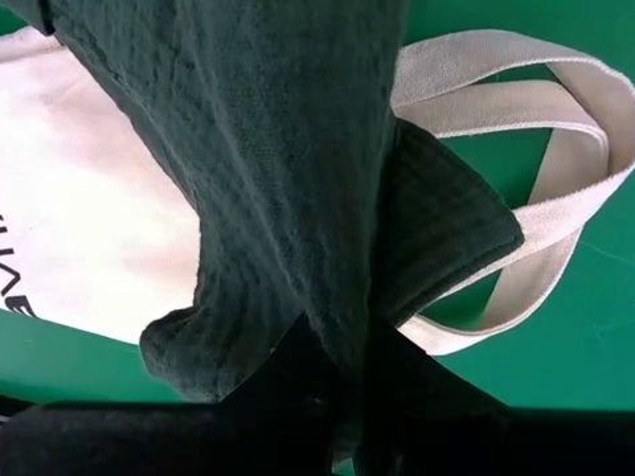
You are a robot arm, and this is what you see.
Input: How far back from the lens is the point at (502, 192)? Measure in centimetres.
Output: 20.4
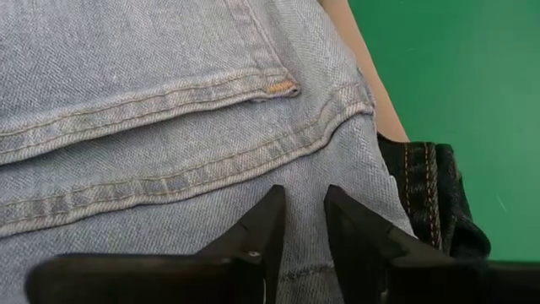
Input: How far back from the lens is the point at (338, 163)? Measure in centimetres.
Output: 10.7
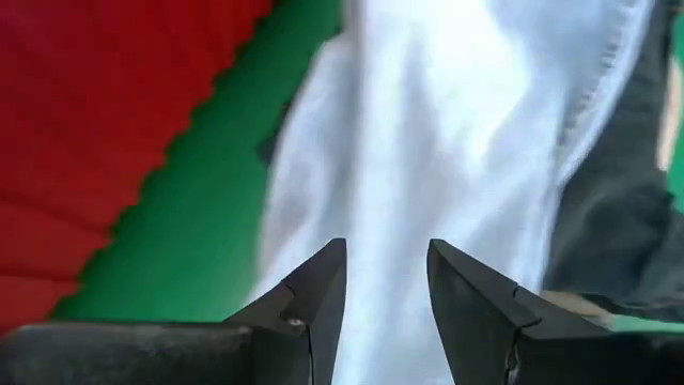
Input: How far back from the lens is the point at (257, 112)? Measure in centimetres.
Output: 27.9
